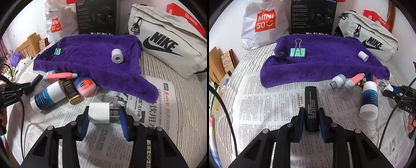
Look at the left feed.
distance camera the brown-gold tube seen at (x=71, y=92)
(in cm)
about 14.1cm
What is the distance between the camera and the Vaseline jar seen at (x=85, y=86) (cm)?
about 13.8cm
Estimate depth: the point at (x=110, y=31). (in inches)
about 12.5in
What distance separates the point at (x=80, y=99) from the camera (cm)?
about 14.0cm
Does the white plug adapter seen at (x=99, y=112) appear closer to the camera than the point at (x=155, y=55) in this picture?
yes
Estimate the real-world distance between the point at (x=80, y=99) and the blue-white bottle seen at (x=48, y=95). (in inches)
about 2.4in
